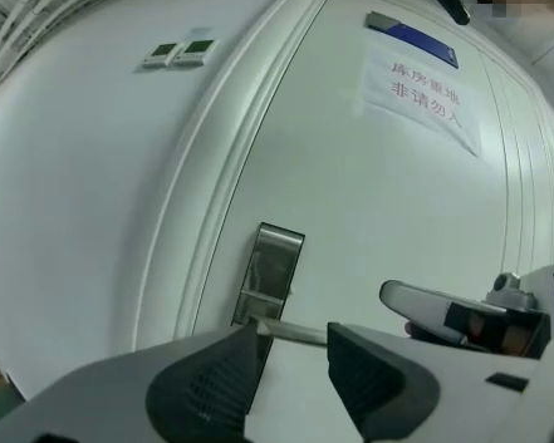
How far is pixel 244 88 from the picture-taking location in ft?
1.037

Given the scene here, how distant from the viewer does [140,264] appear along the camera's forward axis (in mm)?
265

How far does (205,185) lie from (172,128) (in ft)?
0.510

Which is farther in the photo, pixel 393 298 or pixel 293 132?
pixel 293 132

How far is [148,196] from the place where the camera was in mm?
306

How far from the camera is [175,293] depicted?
0.882 ft

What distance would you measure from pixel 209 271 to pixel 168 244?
7.6 cm

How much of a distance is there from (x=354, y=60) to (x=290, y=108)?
0.700 ft

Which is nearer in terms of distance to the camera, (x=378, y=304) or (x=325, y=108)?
(x=378, y=304)

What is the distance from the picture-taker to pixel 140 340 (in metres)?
0.250

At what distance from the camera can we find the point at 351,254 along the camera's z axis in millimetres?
277

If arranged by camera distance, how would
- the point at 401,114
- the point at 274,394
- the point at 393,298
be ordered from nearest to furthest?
1. the point at 393,298
2. the point at 274,394
3. the point at 401,114

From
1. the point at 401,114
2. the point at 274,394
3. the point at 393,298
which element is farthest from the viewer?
the point at 401,114

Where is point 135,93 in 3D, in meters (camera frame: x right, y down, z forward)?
(-0.346, -0.315, 0.358)

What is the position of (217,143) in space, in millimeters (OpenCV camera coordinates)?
(-98, -130, 300)

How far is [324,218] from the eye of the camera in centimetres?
28.8

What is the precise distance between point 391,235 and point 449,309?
20.1cm

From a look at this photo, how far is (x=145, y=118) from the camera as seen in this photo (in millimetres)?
340

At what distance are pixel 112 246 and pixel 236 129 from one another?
31.7cm

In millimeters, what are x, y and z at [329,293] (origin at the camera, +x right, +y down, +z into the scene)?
(80, 109, 270)

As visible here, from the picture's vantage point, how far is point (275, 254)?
0.901ft

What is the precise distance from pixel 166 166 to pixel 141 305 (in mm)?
240
